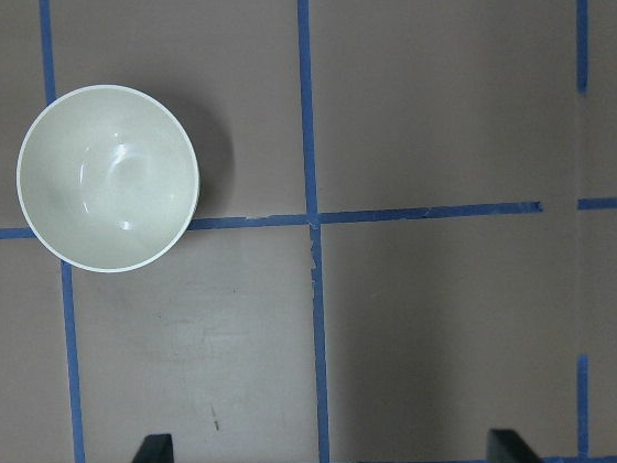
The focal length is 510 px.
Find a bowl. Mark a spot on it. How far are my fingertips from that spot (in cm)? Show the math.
Where the fingertips would meet: at (326, 441), depth ≈ 16.0 cm
Bowl: at (108, 178), depth ≈ 47.5 cm
Ahead = object depth - fingertip depth = 47.5 - 16.0 = 31.5 cm
Right of the fingertips ≈ -18.0 cm
Down from the fingertips ≈ -13.1 cm
Total distance = sqrt(ahead^2 + right^2 + down^2) = sqrt(31.5^2 + (-18.0)^2 + (-13.1)^2) = 38.6 cm
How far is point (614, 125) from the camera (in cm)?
44.8
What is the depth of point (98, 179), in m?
0.47
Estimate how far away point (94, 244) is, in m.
0.46
